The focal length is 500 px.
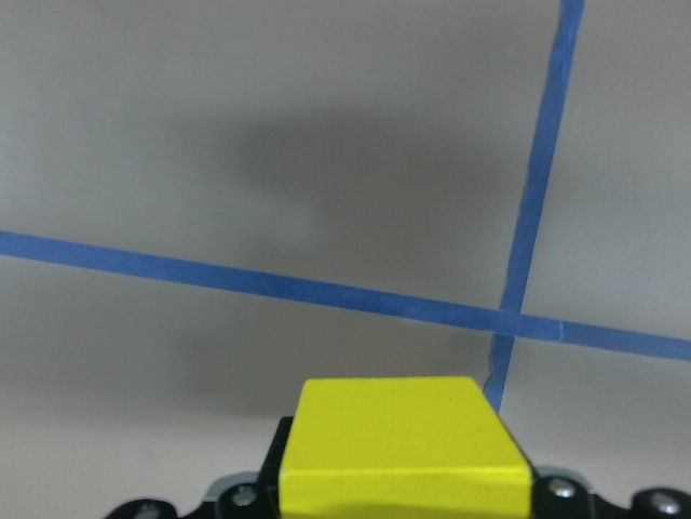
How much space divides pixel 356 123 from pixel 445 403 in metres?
0.125

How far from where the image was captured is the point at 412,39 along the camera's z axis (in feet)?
0.667

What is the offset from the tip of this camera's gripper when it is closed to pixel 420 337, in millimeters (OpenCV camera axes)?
(19, -24, 58)

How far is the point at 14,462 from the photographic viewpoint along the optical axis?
0.218m

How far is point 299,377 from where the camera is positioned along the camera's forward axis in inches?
8.64

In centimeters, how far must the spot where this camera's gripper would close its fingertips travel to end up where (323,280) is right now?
7.7

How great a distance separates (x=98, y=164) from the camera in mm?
206

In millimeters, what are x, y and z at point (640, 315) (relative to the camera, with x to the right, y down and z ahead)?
(130, 24, 222)

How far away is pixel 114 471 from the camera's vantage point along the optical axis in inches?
8.70

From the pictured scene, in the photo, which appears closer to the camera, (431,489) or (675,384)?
(431,489)

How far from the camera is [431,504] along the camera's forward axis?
9.7 cm

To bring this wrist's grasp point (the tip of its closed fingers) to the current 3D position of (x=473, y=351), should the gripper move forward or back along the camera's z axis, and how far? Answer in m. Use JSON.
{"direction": "forward", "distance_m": 0.060}

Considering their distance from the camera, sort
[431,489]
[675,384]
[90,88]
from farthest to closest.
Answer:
1. [675,384]
2. [90,88]
3. [431,489]

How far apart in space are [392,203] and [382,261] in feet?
0.081

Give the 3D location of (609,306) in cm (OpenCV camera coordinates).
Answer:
(11.5, 2.0, 22.1)

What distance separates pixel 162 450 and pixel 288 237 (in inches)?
4.32

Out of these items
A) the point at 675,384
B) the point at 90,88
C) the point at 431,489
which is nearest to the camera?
the point at 431,489

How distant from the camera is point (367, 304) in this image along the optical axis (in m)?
0.216

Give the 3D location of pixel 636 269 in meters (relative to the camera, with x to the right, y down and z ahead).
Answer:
(0.126, 0.004, 0.219)

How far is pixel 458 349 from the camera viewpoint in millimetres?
219

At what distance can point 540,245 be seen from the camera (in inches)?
8.52

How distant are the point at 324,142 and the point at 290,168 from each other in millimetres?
18

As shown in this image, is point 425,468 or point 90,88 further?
point 90,88

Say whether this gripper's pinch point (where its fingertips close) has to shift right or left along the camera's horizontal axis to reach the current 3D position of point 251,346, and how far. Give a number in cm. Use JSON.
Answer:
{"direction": "left", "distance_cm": 5.5}

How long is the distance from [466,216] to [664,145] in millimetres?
90

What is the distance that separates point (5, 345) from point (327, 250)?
0.143 m

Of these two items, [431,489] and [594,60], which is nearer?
[431,489]
